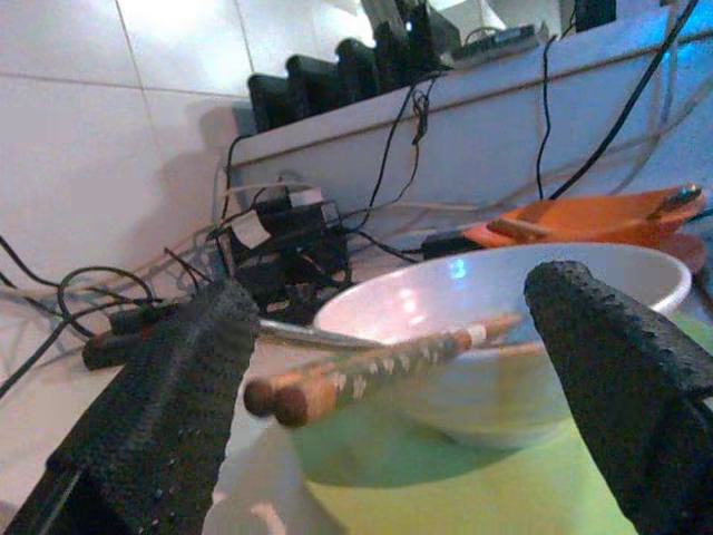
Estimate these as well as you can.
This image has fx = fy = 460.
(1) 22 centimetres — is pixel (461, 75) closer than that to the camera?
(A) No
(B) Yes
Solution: (A)
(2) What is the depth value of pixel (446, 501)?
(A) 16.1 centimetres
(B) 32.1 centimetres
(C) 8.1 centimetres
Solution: (A)
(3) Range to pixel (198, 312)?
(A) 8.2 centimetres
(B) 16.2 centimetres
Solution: (A)
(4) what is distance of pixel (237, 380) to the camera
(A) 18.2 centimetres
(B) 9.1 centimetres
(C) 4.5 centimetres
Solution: (B)
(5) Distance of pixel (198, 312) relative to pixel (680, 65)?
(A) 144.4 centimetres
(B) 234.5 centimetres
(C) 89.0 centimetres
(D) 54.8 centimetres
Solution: (D)
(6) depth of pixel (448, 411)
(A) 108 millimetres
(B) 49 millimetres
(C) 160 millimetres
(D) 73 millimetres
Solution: (C)
